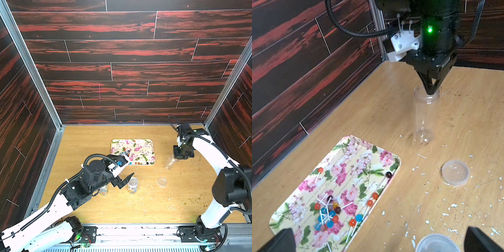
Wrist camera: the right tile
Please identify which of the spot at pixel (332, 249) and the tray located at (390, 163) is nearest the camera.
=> the spot at pixel (332, 249)
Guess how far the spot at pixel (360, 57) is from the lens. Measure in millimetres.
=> 759 mm
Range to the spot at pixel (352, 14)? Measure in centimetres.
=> 68.2 cm
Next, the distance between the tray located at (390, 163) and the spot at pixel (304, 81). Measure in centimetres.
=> 38.0 cm
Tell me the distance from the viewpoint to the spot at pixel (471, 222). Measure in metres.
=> 0.316 m
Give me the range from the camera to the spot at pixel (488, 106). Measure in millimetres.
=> 491 mm
